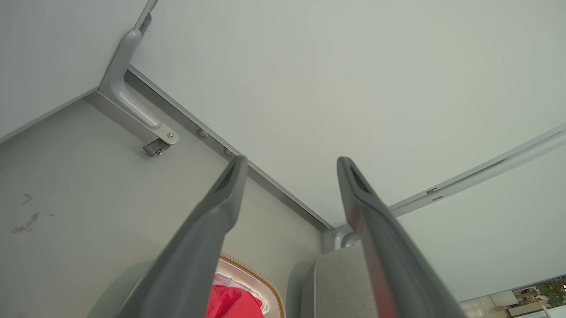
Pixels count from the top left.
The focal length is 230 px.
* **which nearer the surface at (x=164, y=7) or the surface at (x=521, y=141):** the surface at (x=164, y=7)
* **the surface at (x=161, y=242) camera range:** 20.2 in
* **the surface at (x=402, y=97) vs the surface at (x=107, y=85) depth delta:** 3.7 in
